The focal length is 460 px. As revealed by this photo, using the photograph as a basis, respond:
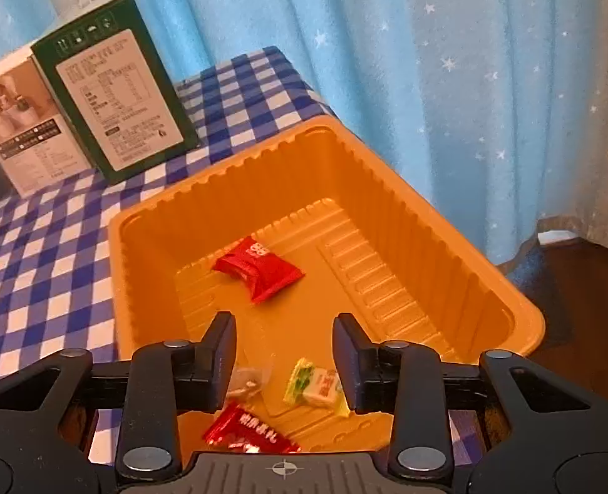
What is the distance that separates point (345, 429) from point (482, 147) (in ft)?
2.492

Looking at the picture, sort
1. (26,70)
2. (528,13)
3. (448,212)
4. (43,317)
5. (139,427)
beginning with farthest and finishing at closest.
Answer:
(448,212) → (528,13) → (26,70) → (43,317) → (139,427)

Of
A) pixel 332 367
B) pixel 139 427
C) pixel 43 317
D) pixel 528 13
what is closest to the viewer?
pixel 139 427

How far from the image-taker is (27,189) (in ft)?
1.964

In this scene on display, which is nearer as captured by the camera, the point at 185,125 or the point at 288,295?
the point at 288,295

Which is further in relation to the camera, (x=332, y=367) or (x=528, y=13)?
(x=528, y=13)

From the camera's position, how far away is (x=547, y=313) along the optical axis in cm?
106.9

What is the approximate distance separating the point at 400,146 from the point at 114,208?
0.598 m

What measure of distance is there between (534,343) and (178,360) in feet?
0.573

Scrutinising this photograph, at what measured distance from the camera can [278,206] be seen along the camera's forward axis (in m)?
0.409

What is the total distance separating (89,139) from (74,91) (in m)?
0.063

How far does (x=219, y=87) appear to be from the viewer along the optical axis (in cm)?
65.4

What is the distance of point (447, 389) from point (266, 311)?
0.268 meters

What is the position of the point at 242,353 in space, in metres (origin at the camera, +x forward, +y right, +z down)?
(0.329, -0.043, 0.076)

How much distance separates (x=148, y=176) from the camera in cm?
53.0

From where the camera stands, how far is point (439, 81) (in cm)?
80.3

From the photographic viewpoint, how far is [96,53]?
17.11 inches

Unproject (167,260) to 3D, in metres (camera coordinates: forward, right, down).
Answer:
(0.394, -0.117, 0.013)

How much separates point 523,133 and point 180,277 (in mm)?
791

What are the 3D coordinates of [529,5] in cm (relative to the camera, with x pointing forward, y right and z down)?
(68.5, 40.8, -41.9)

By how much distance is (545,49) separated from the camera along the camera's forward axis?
2.477 ft

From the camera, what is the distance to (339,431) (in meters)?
0.267

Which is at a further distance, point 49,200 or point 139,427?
point 49,200
